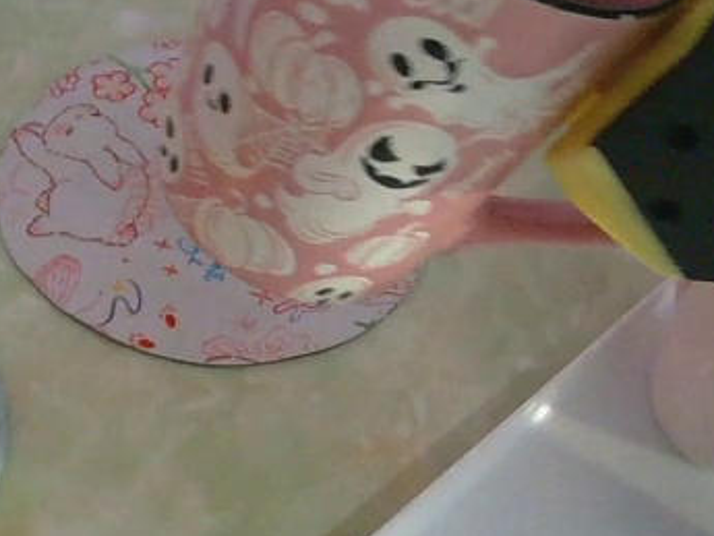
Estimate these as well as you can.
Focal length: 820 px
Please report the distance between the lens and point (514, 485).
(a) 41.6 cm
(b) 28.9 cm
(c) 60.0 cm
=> (b)
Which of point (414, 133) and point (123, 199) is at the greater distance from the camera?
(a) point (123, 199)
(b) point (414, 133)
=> (a)
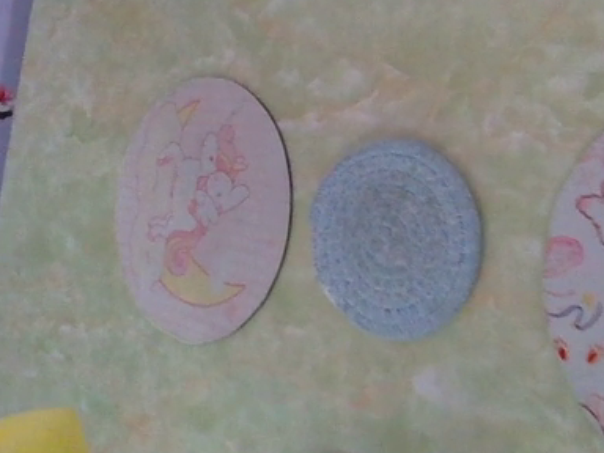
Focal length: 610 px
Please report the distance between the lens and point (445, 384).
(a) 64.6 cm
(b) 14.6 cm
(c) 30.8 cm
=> (c)
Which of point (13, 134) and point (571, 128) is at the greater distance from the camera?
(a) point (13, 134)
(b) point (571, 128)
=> (a)
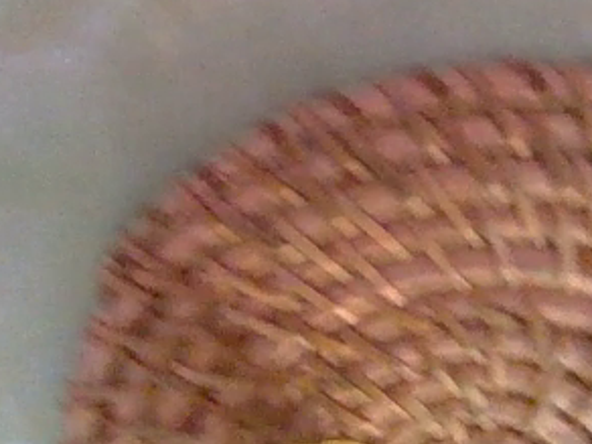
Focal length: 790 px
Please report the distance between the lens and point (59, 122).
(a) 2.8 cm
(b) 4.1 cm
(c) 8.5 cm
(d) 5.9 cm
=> (c)
